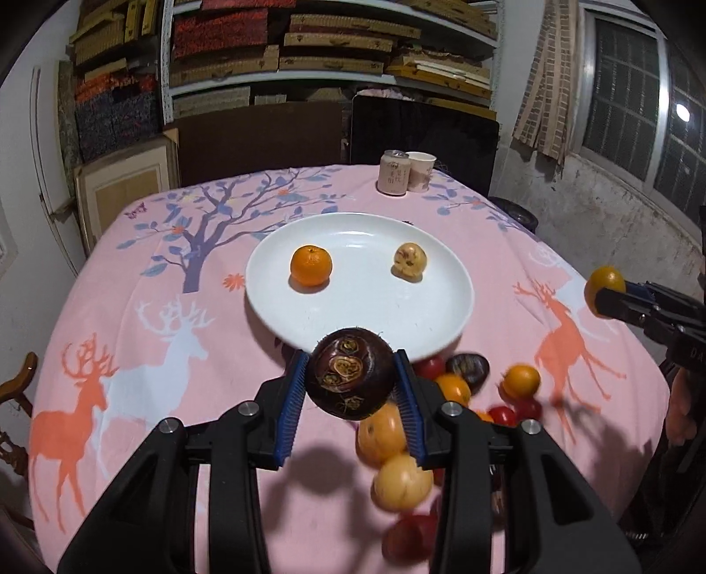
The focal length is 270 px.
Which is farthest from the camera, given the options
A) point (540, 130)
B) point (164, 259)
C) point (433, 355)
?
point (540, 130)

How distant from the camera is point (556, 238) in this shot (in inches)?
49.06

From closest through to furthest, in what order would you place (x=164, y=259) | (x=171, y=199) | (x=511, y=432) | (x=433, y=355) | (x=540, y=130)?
(x=511, y=432) → (x=433, y=355) → (x=164, y=259) → (x=171, y=199) → (x=540, y=130)

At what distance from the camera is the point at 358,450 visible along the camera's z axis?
186mm

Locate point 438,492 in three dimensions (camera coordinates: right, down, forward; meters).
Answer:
(0.069, 0.154, 0.158)

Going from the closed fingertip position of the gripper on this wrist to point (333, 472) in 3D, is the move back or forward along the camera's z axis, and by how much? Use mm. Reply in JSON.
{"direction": "forward", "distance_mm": 41}

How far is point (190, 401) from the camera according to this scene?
0.643 ft

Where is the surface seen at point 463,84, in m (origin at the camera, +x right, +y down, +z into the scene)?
(0.673, -1.210, 1.137)

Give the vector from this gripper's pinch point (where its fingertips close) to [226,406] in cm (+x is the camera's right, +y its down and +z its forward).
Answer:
(-10.4, 6.4, 6.9)

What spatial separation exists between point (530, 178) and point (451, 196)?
1255 mm

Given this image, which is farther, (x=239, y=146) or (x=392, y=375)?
(x=239, y=146)

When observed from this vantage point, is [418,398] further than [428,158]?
No

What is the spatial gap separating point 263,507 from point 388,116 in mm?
1462

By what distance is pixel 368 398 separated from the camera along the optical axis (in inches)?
4.01

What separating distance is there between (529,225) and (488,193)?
500mm

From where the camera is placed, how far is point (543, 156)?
1.161 m

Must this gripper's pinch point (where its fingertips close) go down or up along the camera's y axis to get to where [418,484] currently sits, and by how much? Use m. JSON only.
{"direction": "down", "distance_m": 0.092}

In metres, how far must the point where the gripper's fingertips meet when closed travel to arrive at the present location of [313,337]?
0.127

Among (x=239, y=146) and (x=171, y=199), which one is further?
(x=239, y=146)

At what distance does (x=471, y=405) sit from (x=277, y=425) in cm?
20.9

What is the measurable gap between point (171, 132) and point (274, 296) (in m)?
1.227

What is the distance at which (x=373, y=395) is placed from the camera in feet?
0.336

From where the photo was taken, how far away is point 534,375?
8.10 inches

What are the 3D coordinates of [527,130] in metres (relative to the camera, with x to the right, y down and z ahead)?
(1.049, -0.945, 1.131)

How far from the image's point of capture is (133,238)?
37.6cm

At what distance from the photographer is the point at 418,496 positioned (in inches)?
5.39

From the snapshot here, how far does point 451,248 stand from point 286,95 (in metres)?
1.223
